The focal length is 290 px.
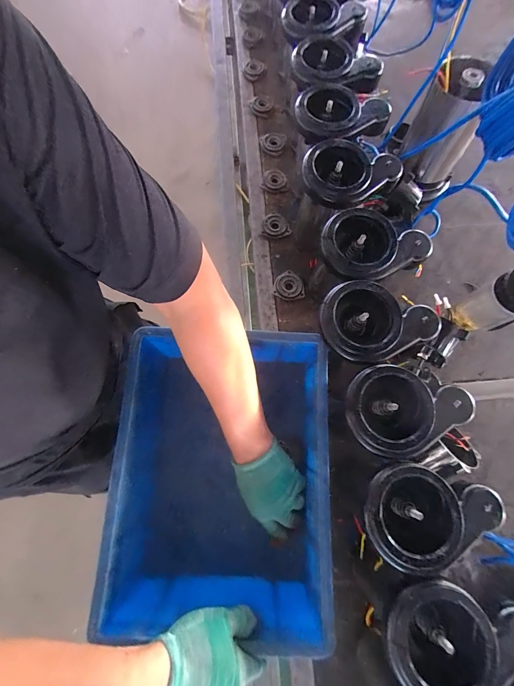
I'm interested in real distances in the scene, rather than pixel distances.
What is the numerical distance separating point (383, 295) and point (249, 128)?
635mm

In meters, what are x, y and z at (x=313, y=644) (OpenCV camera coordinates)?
(0.068, 0.362, 0.351)

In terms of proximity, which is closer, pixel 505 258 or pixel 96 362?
pixel 96 362

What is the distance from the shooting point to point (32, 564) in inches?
36.61

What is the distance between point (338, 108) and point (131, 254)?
0.528 metres

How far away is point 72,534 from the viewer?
3.322ft

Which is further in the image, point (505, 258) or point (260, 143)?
point (260, 143)

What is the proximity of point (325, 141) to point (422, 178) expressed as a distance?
0.975ft

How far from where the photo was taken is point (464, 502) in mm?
360

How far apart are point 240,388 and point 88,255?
209 mm

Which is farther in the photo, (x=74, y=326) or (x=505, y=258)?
(x=505, y=258)

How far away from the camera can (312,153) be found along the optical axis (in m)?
0.490

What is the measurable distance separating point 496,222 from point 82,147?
0.801 meters

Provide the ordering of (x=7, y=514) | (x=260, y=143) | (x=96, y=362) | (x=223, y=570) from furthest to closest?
(x=7, y=514)
(x=260, y=143)
(x=223, y=570)
(x=96, y=362)

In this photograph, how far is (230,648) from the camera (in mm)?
325

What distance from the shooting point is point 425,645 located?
13.87 inches

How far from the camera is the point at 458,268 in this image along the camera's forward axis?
2.088ft

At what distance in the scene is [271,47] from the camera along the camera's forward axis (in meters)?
0.806

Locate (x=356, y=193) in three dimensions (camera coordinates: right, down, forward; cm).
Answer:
(16.1, -24.3, 47.5)

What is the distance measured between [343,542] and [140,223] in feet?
1.868

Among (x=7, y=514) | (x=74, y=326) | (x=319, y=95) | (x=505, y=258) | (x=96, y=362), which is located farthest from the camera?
(x=7, y=514)

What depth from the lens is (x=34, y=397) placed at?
0.306m

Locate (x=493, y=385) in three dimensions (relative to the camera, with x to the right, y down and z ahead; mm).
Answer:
(464, 83, 573)
